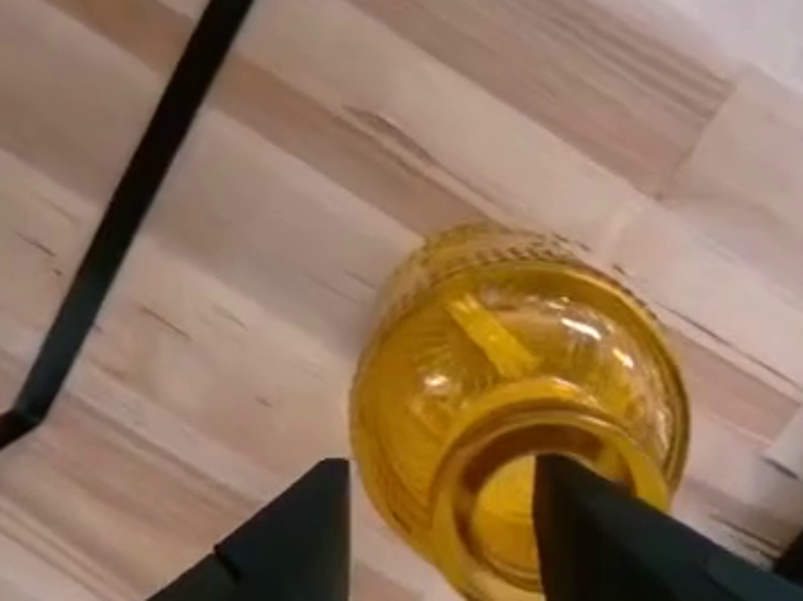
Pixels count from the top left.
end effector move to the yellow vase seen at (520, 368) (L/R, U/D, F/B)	right: 0.013 m / up: 0.012 m / forward: 0.019 m
